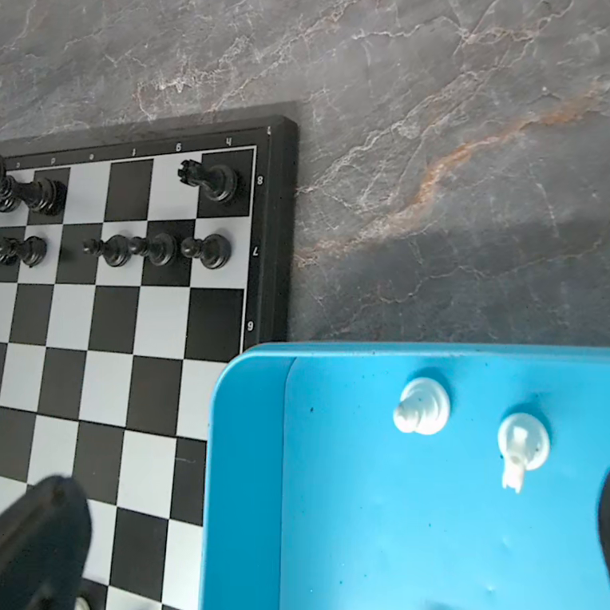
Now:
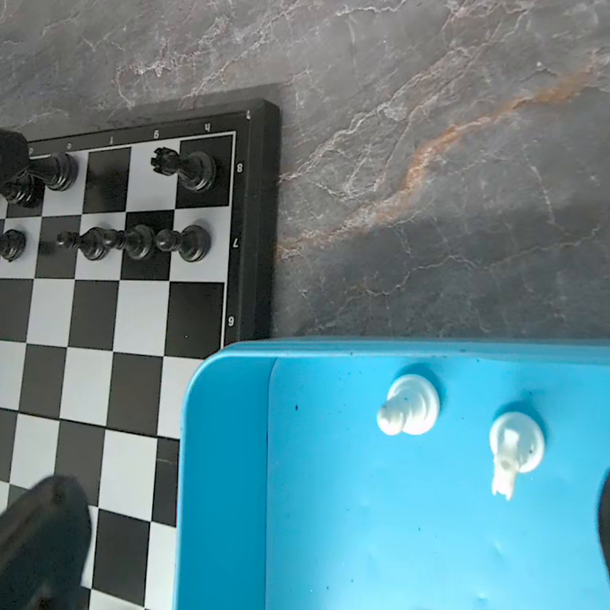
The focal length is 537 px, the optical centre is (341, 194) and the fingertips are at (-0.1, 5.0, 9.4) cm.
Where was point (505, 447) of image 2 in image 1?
[514, 444]
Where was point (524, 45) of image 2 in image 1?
[531, 71]
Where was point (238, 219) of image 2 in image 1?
[258, 229]
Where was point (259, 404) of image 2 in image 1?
[277, 405]
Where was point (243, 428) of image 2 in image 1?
[264, 427]
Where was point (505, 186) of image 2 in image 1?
[512, 201]
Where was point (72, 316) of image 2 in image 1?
[92, 321]
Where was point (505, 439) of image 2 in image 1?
[514, 436]
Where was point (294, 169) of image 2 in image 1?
[311, 182]
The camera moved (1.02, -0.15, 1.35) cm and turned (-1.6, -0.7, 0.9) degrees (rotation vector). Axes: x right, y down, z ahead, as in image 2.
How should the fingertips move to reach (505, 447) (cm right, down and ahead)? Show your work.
In image 1: (514, 444)
Lens distortion: small
Without the rotation = (514, 444) rotated by (1.6, 0.7, -0.9) degrees = (523, 424)
Parallax in y = 424 - 447 = -23 px
Pixels from centre = 424 - 194 = 230 px
Depth = (focal length · move down - pixels from centre · move ahead) / parallax = (537 · (-0.15) - 230 · 1.35) / (-23) = (-80.55 - 310.5) / (-23) = -391.05 / (-23) = 17.0 cm
Right of the camera ≈ 5.2 cm
Down from the camera ≈ 7.5 cm
Offset = (right, down, depth) - fingertips = (5.2, 7.5, 17.0) - (-0.1, 5.0, 9.4) = (5.3, 2.5, 7.6) cm
If I closed now, would that point be between the fingertips? no
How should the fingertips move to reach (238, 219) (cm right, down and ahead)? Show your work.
In image 1: (258, 229)
Lens distortion: small
Without the rotation = (258, 229) rotated by (1.6, 0.7, -0.9) degrees = (265, 215)
Parallax in x = 265 - 238 = 27 px
Pixels from centre = 265 - 341 = -76 px
Depth = (focal length · move right - pixels from centre · move ahead) / parallax = (537 · 1.02 - (-76) · 1.35) / 27 = (547.74 - (-102.6)) / 27 = 650.34 / 27 = 24.1 cm
Right of the camera = (x - centre x) · depth / focal length = (238 - 341) · 24.1 / 537 = -4.6 cm
Down from the camera = (y - centre y) · depth / focal length = (219 - 194) · 24.1 / 537 = 1.1 cm
Offset = (right, down, depth) - fingertips = (-4.6, 1.1, 24.1) - (-0.1, 5.0, 9.4) = (-4.5, -3.9, 14.7) cm
If I closed now, would that point be between the fingertips? no
